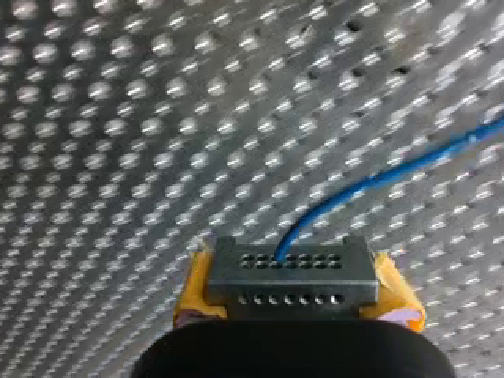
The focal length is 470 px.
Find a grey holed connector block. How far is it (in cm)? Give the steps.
Location: (293, 273)
Edges: (207, 277), (377, 277)
Apparent span = 377 - 207 = 170 px
Real span: about 4.1 cm
Distance from the camera = focal length * real span / apparent span = 470 * 4.1 / 170 = 11.3 cm
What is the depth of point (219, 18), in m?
0.198
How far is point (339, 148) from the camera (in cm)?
22.7
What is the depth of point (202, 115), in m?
0.228
